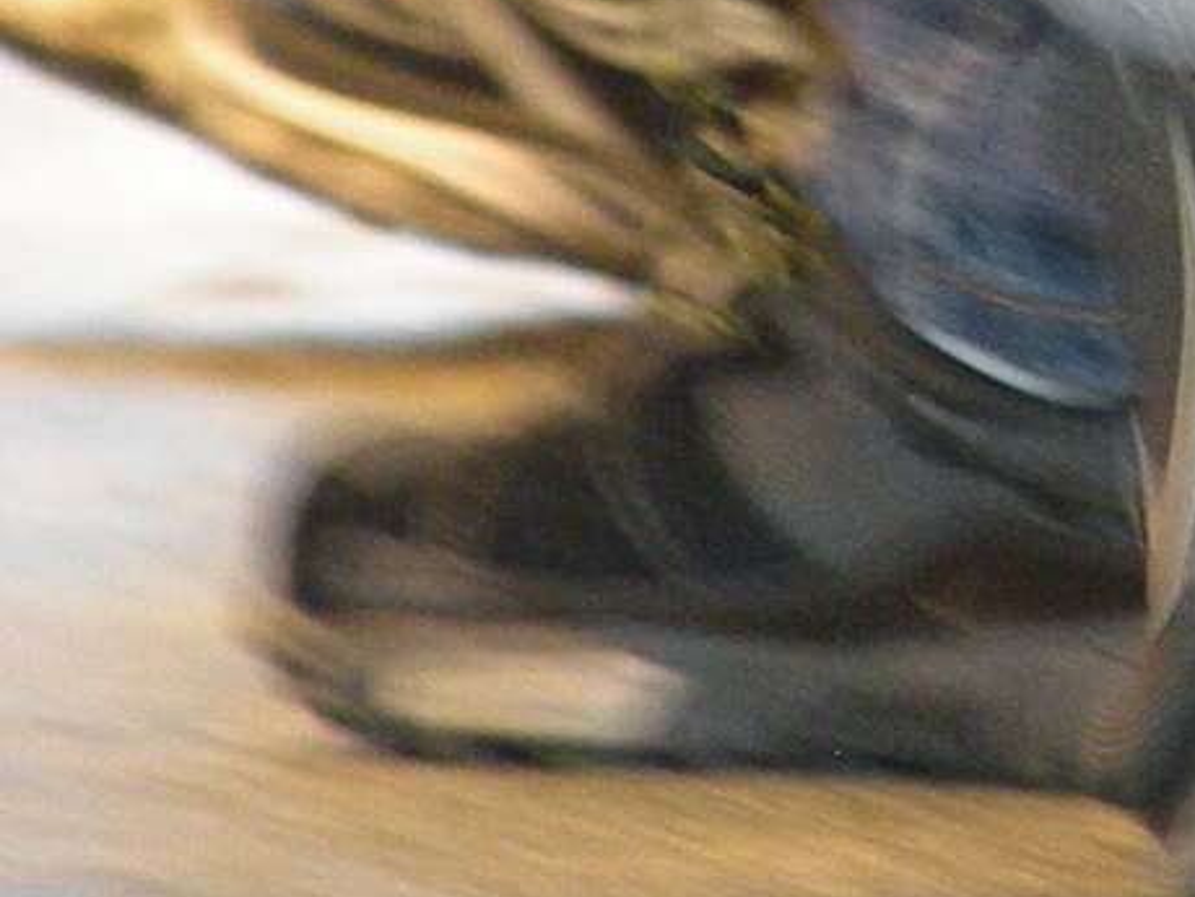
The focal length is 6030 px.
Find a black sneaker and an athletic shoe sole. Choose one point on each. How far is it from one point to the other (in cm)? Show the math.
Black sneaker: at (731, 565), depth ≈ 148.1 cm
Athletic shoe sole: at (707, 692), depth ≈ 148.4 cm
Difference in the image plane ≈ 3.2 cm
Depth difference = 148.4 − 148.1 = 0.3 cm
Total distance = √(difference in the image plane² + depth difference²) = √(3.2² + 0.3²) = 3.2 cm
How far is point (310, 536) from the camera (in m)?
1.531
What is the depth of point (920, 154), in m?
1.417
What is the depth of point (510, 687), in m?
1.495
